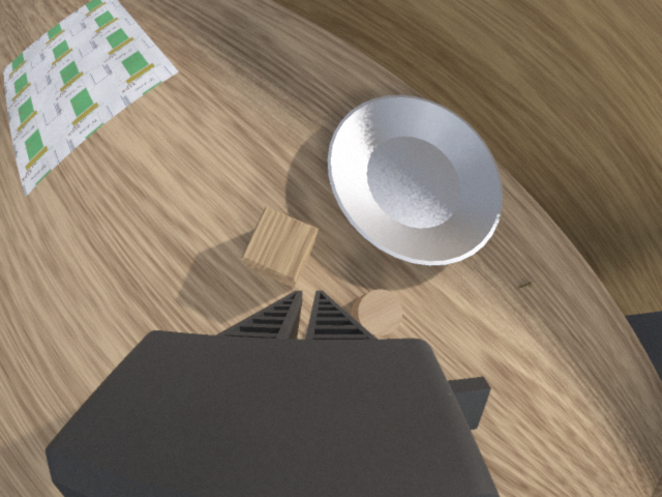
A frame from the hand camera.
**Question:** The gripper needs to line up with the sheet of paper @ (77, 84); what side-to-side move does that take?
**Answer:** 28.7cm left

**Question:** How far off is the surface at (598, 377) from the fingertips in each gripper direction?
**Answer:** 30.5cm right, 14.8cm down, 7.6cm forward

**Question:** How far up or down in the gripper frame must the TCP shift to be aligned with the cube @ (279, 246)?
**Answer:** 0.3cm up

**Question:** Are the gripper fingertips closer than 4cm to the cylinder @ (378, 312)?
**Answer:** no

